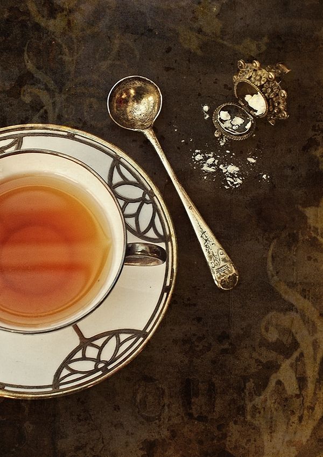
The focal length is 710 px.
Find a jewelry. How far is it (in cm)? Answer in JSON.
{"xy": [252, 100], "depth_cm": 38.9}
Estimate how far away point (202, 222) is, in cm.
38.3
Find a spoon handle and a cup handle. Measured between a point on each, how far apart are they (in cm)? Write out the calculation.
Spoon handle: at (201, 227), depth ≈ 38.3 cm
Cup handle: at (144, 255), depth ≈ 32.0 cm
Gap across the image ≈ 3.1 cm
Depth gap = 38.3 - 32.0 = 6.3 cm
Straight-line distance = sqrt(gap across the image^2 + depth gap^2) = sqrt(3.1^2 + 6.3^2) = 7.0 cm
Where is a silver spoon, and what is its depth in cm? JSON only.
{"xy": [141, 118], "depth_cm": 38.7}
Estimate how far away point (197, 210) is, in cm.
38.7
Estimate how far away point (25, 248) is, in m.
0.349
